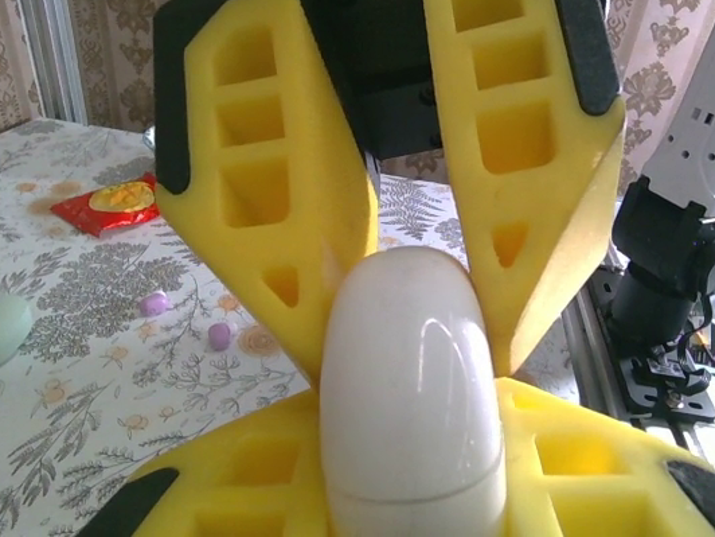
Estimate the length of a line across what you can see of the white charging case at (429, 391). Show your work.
Real span ≈ 1.9 cm
Opposite edges: (320, 391), (495, 391)
Span in pixels = 495 - 320 = 175 px
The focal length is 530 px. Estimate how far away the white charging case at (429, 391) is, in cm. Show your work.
Depth = focal length * real span / span in pixels = 530 * 1.9 / 175 = 5.8 cm
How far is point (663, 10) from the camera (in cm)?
64.1
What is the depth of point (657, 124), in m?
0.71
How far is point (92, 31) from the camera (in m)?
0.73
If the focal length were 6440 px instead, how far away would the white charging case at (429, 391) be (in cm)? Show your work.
Depth = focal length * real span / span in pixels = 6440 * 1.9 / 175 = 69.9 cm
